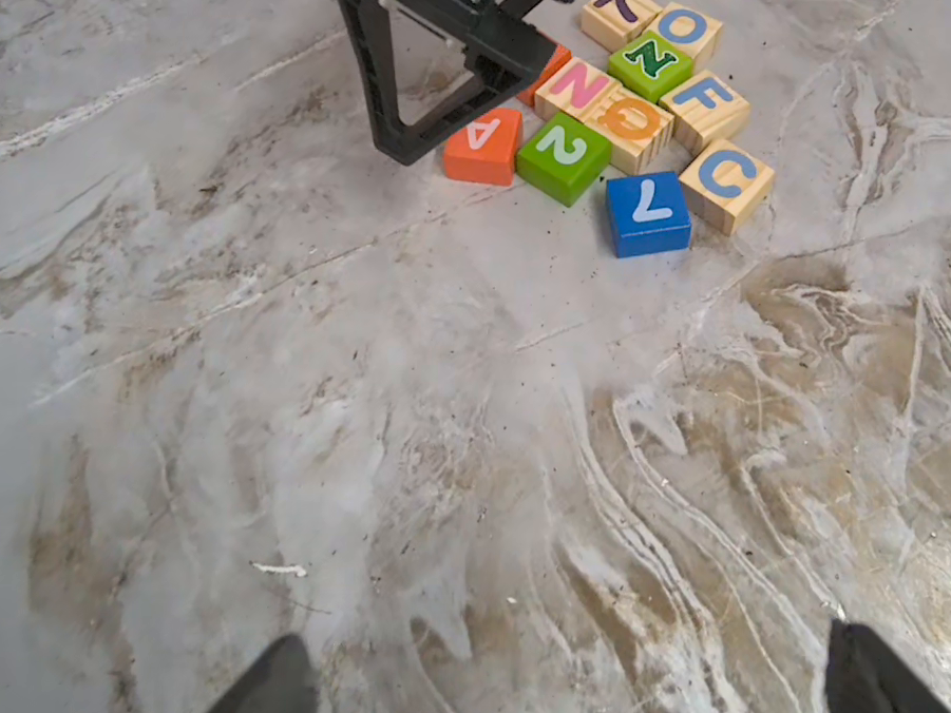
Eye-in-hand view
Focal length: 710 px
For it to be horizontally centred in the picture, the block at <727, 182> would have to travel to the left.
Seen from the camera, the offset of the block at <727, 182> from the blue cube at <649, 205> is 33 mm to the right, 9 mm up and 7 mm forward.
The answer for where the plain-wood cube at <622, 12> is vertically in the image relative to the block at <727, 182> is up.
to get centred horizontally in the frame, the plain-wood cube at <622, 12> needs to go left.
